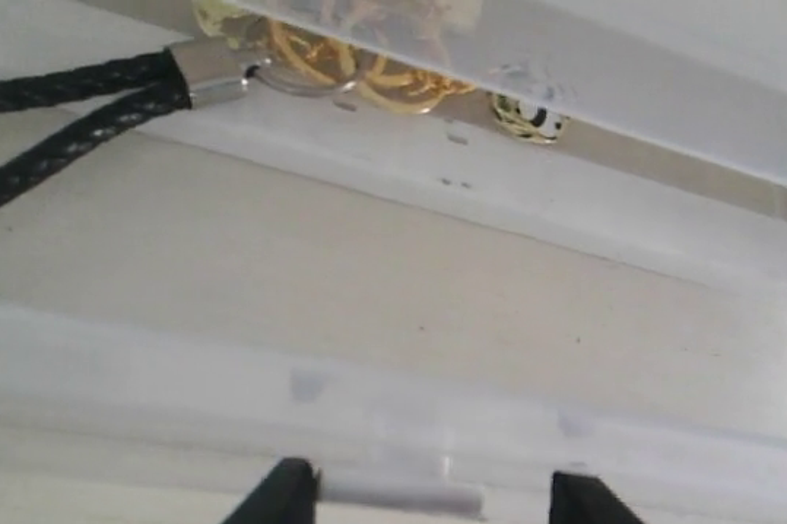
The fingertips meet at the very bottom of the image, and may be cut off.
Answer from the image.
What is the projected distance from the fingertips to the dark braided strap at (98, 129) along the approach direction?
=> 6.0 centimeters.
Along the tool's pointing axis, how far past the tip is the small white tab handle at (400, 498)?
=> 3.4 centimeters.
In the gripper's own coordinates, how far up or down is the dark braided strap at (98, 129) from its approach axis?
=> Up 5.6 centimeters.
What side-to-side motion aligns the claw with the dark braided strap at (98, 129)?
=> Left 7.4 centimeters.
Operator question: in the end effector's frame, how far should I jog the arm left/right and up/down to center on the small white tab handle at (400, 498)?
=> Left 1.0 centimeters; down 2.1 centimeters.
